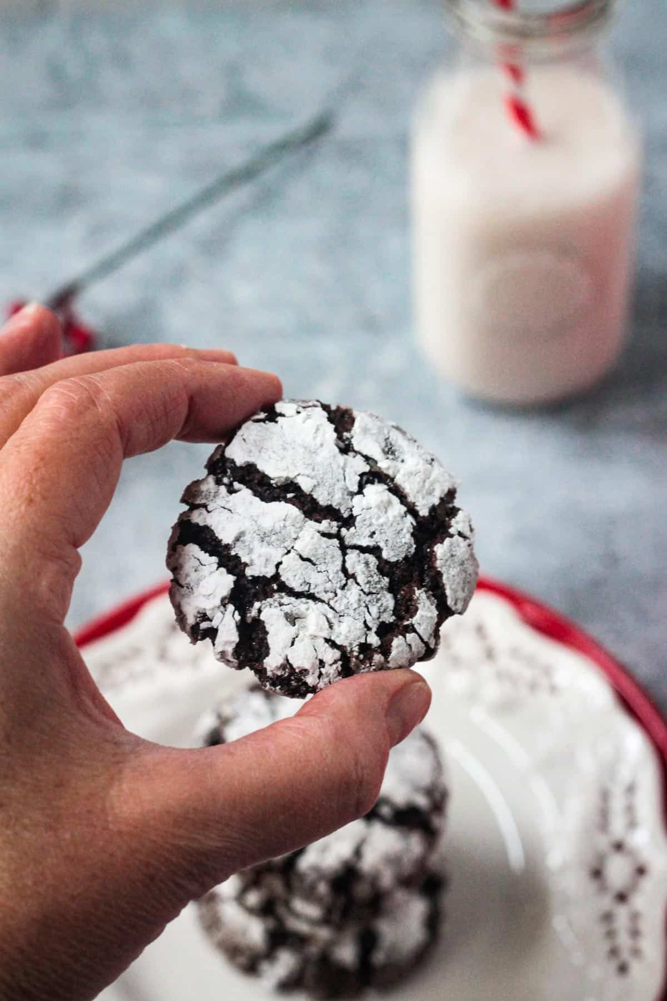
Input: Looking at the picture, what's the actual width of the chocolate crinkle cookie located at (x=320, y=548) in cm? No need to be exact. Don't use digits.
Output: Six centimetres.
